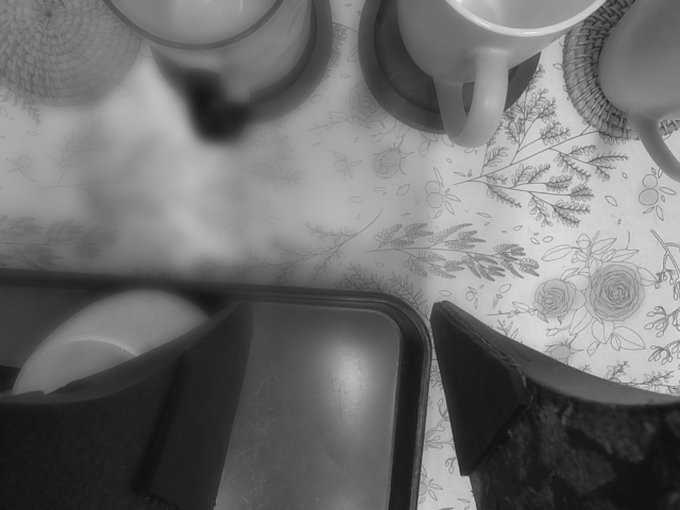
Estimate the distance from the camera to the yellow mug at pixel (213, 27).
~9.4 in.

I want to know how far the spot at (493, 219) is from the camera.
~10.6 in.

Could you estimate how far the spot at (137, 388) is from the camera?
~2.9 in.

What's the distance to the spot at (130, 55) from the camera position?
~9.9 in.

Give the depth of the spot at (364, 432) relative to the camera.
~11.3 in.

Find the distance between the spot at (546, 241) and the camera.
~10.6 in.

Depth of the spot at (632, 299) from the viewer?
~10.8 in.

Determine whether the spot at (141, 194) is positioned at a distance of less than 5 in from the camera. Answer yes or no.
No.

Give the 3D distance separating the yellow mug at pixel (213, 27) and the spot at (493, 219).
~8.1 in.

